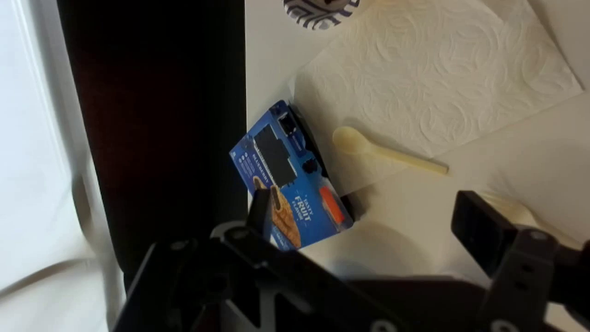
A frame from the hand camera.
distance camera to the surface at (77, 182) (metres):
1.18
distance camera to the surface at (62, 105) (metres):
1.07
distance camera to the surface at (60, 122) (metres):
1.08
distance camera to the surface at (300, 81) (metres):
0.47
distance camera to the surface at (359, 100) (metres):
0.42
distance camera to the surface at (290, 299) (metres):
0.09
